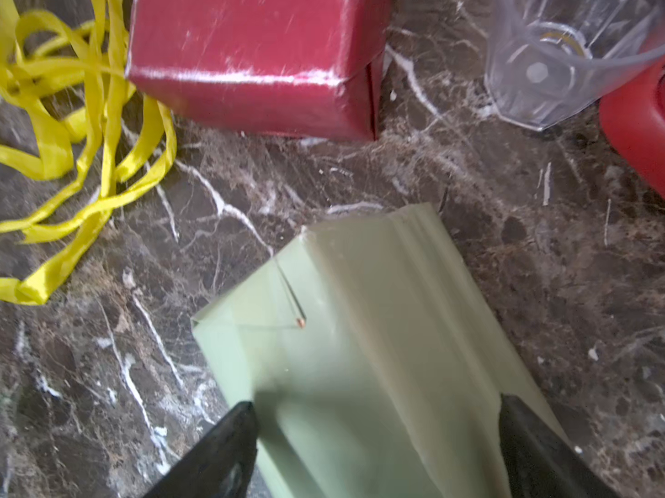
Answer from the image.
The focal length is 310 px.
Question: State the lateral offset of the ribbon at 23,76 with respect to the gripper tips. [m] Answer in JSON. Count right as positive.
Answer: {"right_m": -0.308}

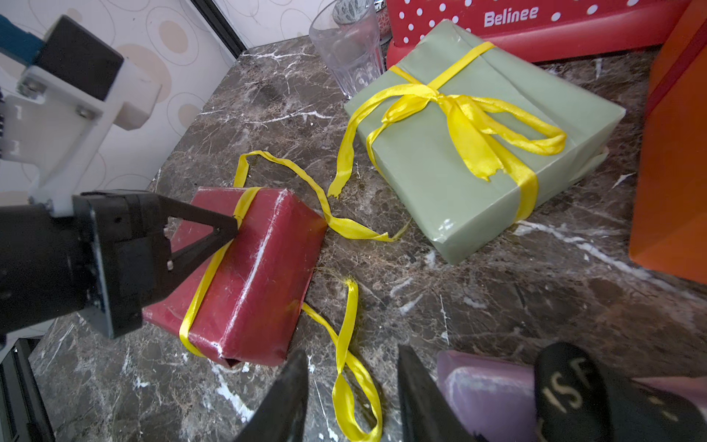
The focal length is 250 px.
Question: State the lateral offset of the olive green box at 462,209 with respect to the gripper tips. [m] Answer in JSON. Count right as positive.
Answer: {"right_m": 0.071}

